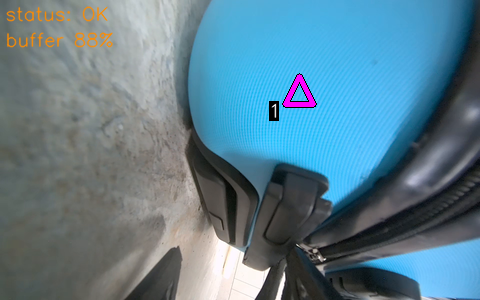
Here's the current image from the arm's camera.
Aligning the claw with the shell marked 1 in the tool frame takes twenty-three millimetres to the right and eighty-one millimetres up.
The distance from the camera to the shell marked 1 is fifty-five millimetres.
